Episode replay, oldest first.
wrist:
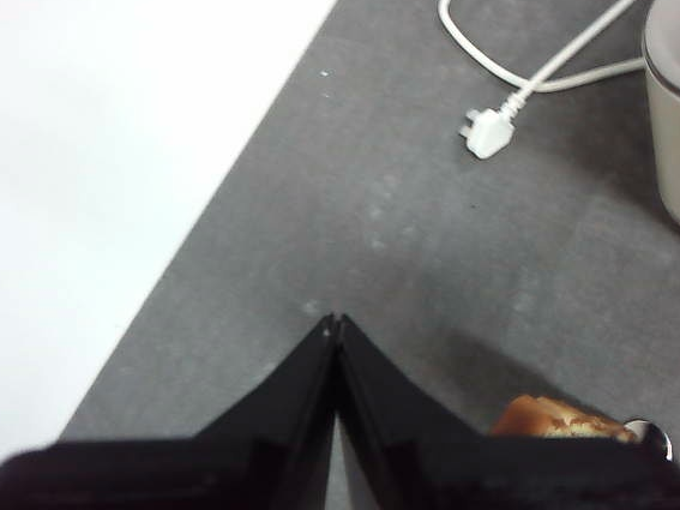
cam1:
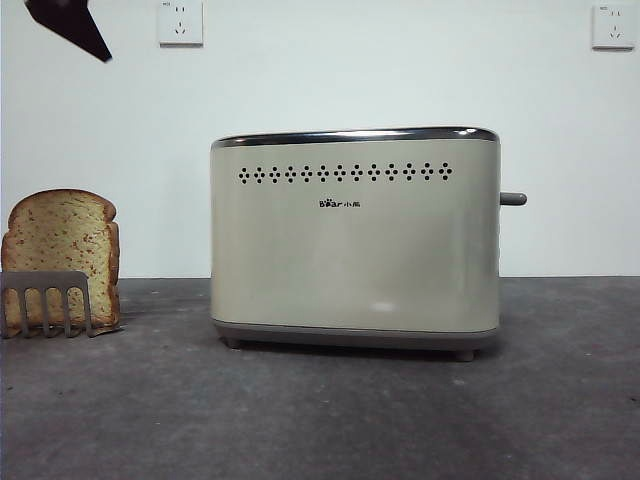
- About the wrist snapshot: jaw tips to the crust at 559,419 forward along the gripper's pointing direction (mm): 102
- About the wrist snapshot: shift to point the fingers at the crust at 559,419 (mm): right: 103; down: 104
